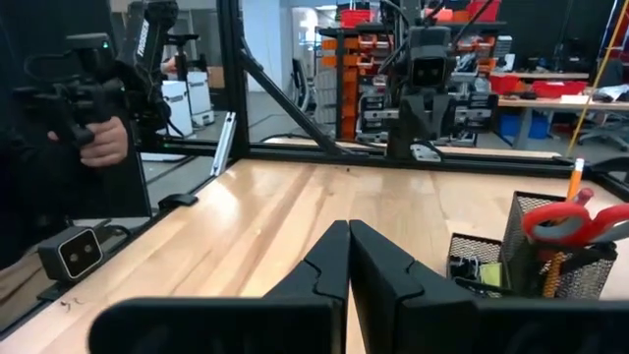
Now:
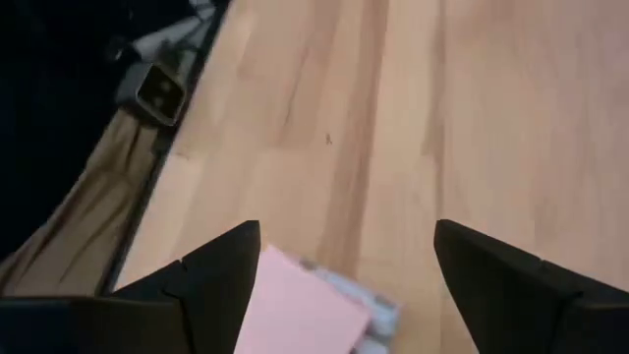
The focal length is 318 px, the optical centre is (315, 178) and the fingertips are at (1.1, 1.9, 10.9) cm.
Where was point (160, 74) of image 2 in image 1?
[90, 238]
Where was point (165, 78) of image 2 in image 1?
[93, 242]
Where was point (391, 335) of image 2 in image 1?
out of view
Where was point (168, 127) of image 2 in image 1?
[68, 280]
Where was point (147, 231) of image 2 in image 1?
out of view
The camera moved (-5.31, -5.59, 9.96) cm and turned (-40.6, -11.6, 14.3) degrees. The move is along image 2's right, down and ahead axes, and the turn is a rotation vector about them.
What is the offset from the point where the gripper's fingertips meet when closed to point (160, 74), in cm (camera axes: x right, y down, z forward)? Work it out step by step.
In image 1: (90, 238)
Lens distortion: small, but the parallax is too slight for a reliable depth
Depth by eye ≈ 28.1 cm
Right of the camera ≈ -13.8 cm
Down from the camera ≈ -9.3 cm
From the fingertips = (right, down, depth) − fingertips = (-13.8, -9.3, 28.1) − (1.1, 1.9, 10.9) = (-14.9, -11.2, 17.2) cm
Between the fingers? no
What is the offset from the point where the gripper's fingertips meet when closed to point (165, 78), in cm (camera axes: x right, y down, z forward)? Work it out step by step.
In image 1: (93, 242)
Lens distortion: small, but the parallax is too slight for a reliable depth
Depth by eye ≈ 28.5 cm
Right of the camera = (x − centre x) × depth ÷ focal length = (165 − 315) × 28.5 ÷ 318 = -13.4 cm
Down from the camera = (y − centre y) × depth ÷ focal length = (78 − 178) × 28.5 ÷ 318 = -9.0 cm
From the fingertips = (right, down, depth) − fingertips = (-13.4, -9.0, 28.5) − (1.1, 1.9, 10.9) = (-14.5, -10.9, 17.6) cm
Between the fingers? no
